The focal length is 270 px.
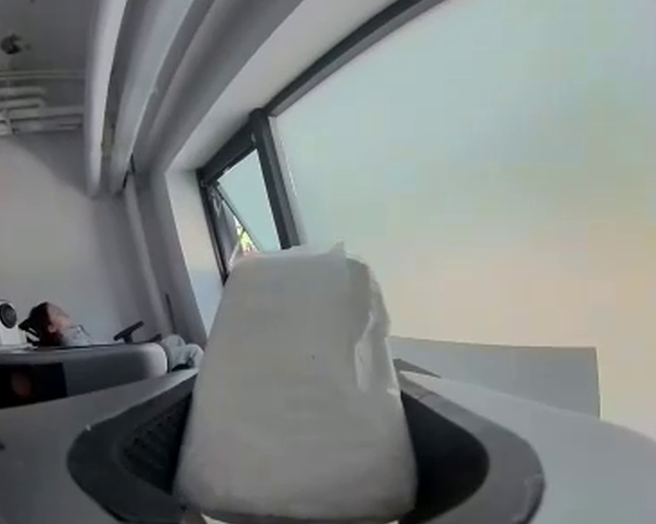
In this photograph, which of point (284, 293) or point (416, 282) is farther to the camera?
point (416, 282)

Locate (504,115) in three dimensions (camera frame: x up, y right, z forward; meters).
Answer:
(0.412, 0.517, 0.656)

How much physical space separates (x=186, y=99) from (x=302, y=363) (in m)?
1.62

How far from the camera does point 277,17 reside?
647 mm

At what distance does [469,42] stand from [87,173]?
8.256 ft

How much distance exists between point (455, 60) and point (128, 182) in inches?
99.25

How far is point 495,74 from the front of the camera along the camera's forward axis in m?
0.62

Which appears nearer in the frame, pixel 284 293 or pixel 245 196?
pixel 284 293

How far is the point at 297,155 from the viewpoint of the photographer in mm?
1249

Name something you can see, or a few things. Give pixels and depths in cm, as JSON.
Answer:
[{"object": "packet", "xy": [302, 383], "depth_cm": 8.2}]

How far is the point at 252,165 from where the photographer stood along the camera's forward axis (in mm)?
1563

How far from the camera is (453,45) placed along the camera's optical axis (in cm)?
66.3

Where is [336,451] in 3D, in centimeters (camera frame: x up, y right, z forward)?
(-5.6, 0.3, 7.2)

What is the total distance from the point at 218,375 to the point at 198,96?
1.45m

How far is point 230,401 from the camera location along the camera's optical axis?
7.5 centimetres

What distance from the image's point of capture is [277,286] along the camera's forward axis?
104 millimetres

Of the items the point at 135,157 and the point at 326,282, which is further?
the point at 135,157

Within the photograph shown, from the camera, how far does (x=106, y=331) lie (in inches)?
82.72
